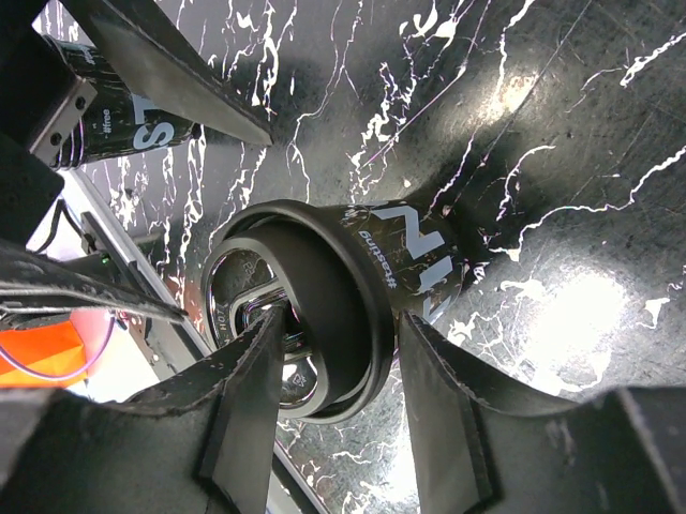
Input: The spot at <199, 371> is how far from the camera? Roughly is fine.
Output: 9 cm
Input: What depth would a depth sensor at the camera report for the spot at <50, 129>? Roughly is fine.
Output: 18 cm
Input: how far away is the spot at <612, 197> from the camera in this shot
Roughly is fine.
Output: 16 cm
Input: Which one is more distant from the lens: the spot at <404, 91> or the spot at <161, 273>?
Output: the spot at <161, 273>
